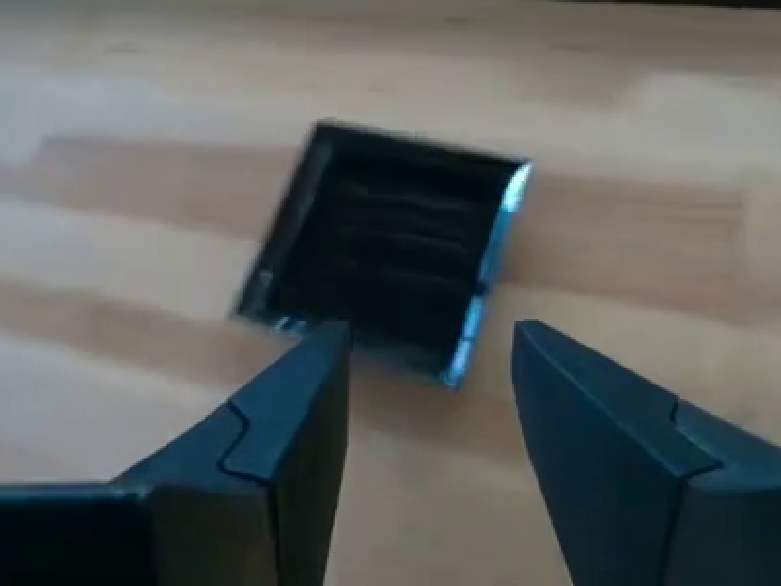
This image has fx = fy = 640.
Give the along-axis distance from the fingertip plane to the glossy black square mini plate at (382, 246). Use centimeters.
6.8
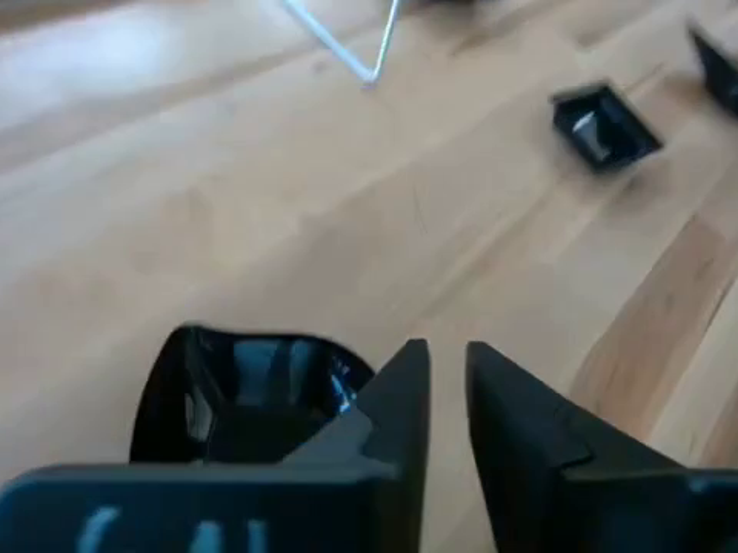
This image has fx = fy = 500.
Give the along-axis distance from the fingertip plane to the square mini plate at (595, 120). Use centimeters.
24.8
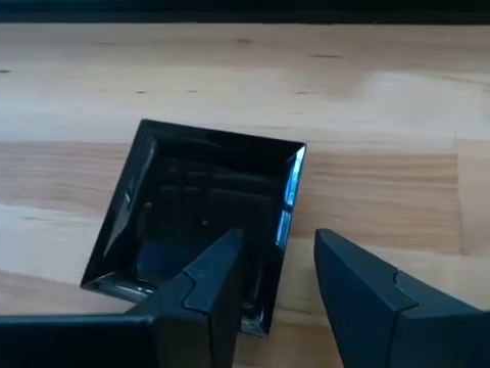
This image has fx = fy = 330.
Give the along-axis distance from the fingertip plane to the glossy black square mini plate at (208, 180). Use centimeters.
2.2
